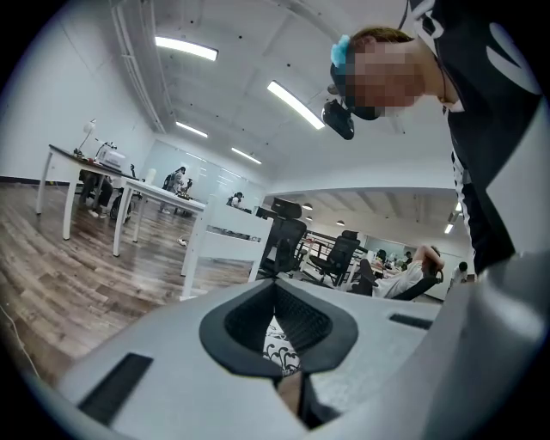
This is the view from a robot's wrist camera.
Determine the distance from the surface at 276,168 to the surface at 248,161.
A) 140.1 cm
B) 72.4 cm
A
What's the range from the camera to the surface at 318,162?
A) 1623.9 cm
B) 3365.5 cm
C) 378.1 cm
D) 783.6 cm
C
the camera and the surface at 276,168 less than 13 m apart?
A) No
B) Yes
B
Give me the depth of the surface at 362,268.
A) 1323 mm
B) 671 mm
A
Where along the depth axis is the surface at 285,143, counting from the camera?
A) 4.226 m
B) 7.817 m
A
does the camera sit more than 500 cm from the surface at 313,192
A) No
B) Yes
A
